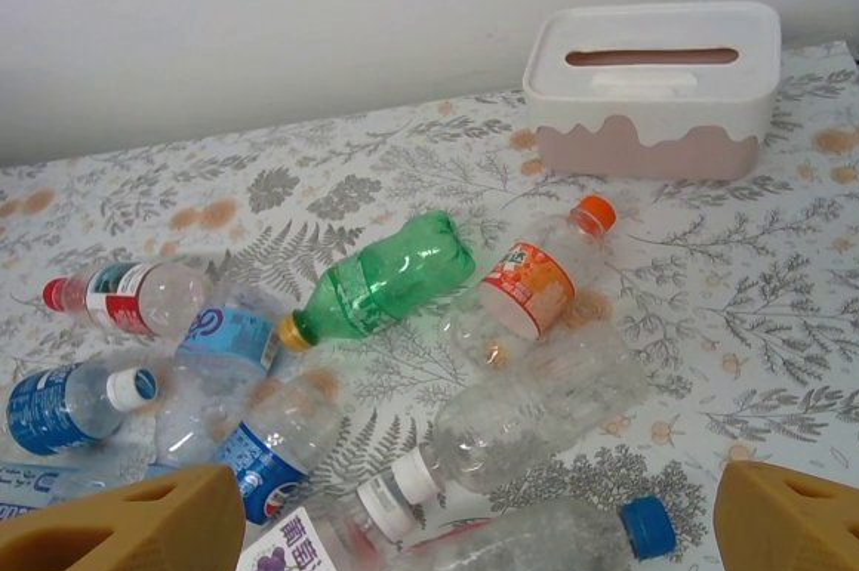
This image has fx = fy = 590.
1. Suppose you trimmed away the right half of the picture. Would most of the box seen at (640, 89) remain?
No.
2. A vertical partition drawn in the image halfway between the green bottle seen at (363, 295) and the blue cap seen at (646, 518) splits the picture in two. Which part holds the blue cap seen at (646, 518): right or left?
Right.
3. If this camera image were flipped horizontally once, which side of the green bottle seen at (363, 295) would the blue cap seen at (646, 518) be on: right or left?
Left.
4. In pixel coordinates where y counts downward from the top row, which of the green bottle seen at (363, 295) or the blue cap seen at (646, 518) has the smaller y value?
The green bottle.
5. If I'm setting the blue cap seen at (646, 518) down, will it need more room than the green bottle seen at (363, 295)?
No.
